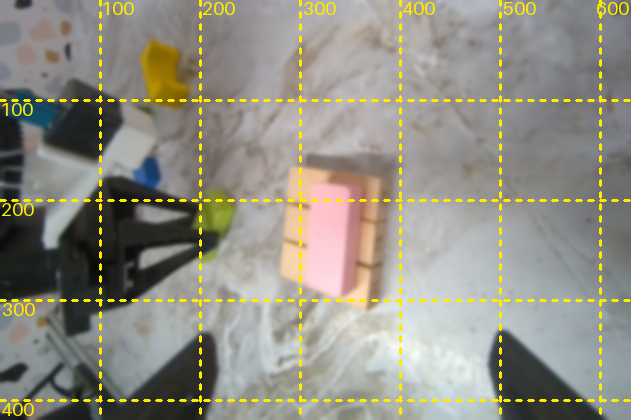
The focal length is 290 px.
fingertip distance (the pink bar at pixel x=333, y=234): 7.9 centimeters
